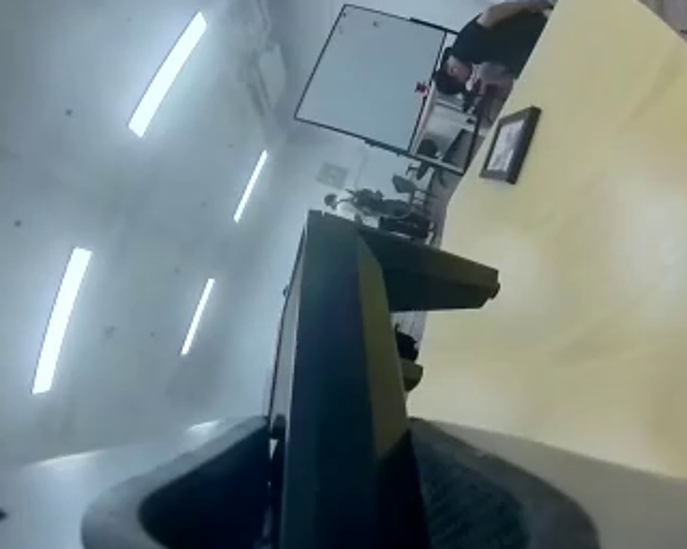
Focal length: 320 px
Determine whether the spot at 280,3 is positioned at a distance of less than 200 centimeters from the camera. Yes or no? no
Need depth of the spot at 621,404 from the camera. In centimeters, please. I'd say 15.4 centimeters.
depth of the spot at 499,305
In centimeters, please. It's roughly 37.5 centimeters from the lens.
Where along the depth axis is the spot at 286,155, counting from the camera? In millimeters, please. Depth: 5364 millimeters.
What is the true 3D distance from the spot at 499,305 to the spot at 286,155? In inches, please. Looks like 218.0 inches.
